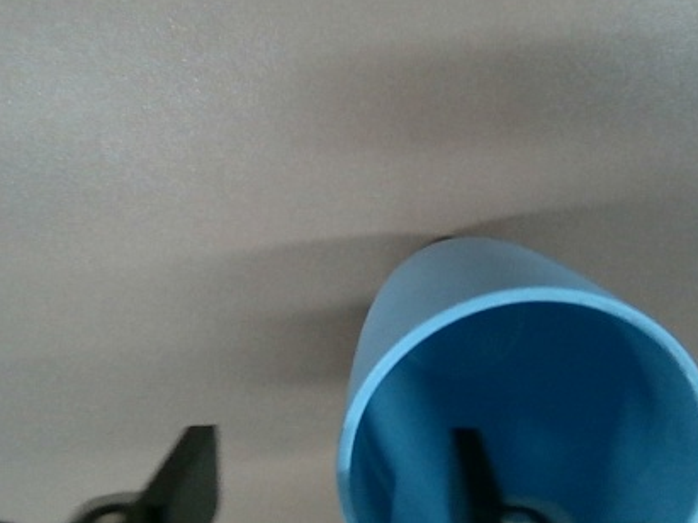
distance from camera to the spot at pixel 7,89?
I'd say 0.205 m.
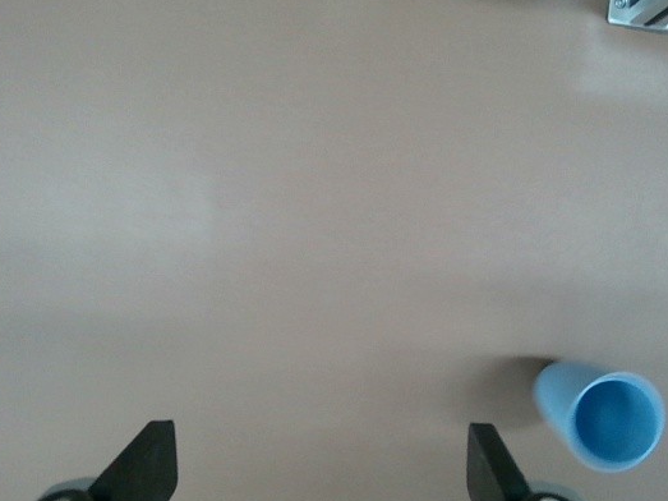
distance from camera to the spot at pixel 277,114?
I'd say 0.489 m.
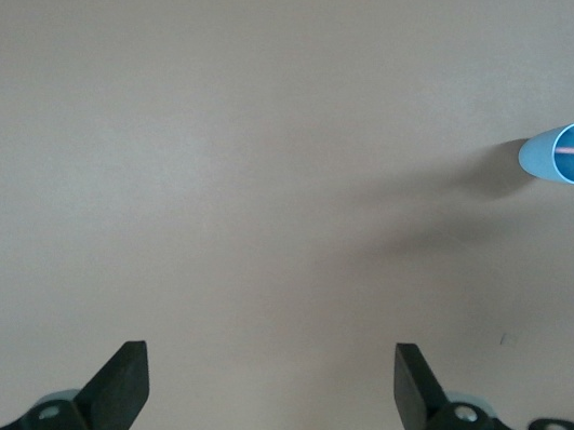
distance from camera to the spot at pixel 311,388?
I'd say 0.654 m.
